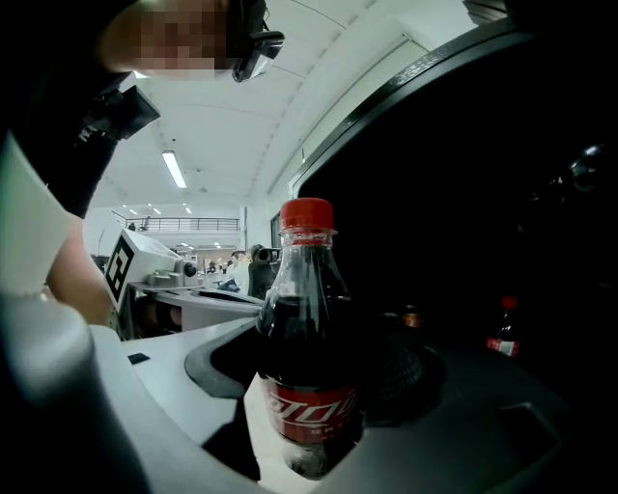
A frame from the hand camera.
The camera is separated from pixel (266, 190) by 312.2 cm.
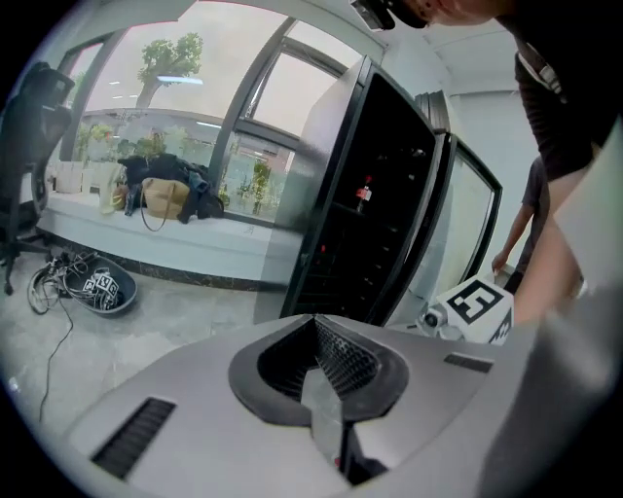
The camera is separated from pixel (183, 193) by 58.6 cm.
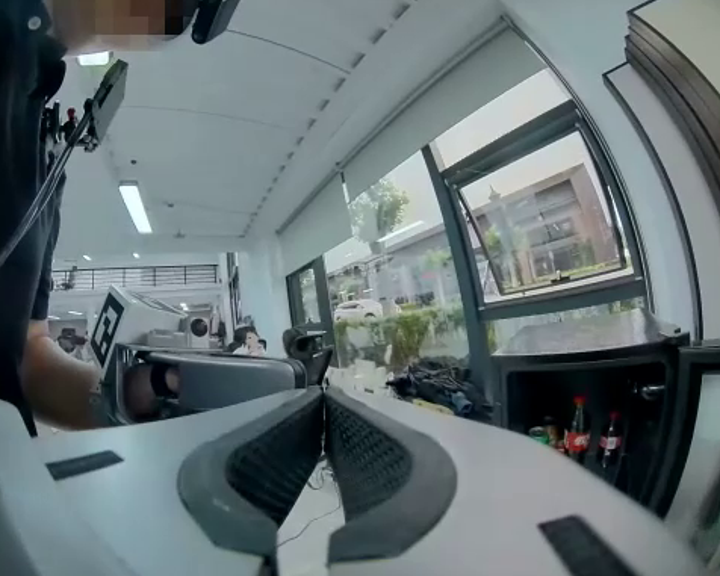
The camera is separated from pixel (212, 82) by 104.3 cm.
